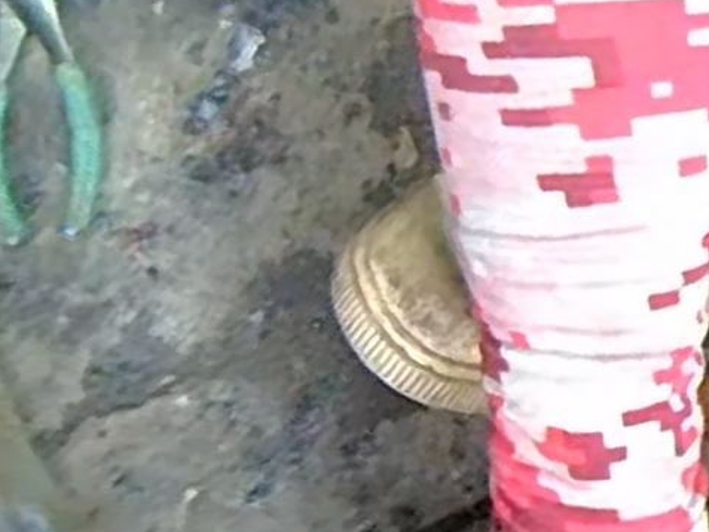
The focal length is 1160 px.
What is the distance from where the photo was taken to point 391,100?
0.546 metres

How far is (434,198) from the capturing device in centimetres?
38.4

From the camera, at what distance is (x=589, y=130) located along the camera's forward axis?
24.8 cm

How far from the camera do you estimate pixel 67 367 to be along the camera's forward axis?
1.685 ft

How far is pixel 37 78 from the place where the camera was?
58.6 cm

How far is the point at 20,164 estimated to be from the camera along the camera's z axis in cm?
56.3

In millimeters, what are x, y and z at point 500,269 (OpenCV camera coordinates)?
(34, 1, 268)

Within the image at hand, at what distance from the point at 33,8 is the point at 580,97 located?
16.70 inches

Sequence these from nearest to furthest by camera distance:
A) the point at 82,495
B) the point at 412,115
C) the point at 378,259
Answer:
the point at 378,259, the point at 82,495, the point at 412,115

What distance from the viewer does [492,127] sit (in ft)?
0.842

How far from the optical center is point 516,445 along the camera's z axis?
280 millimetres

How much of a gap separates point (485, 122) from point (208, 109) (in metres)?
0.321

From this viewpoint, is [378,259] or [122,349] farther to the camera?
[122,349]

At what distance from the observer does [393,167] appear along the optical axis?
1.730ft

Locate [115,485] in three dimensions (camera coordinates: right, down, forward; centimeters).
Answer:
(-9.1, 8.5, 48.1)

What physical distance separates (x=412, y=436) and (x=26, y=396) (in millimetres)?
159

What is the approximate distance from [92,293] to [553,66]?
0.326 metres

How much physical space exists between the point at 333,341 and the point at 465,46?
252mm

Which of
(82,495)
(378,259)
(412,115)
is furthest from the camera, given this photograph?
(412,115)

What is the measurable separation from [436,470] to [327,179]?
0.479 ft

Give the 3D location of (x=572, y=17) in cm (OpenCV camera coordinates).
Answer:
(4.6, -5.3, 23.9)
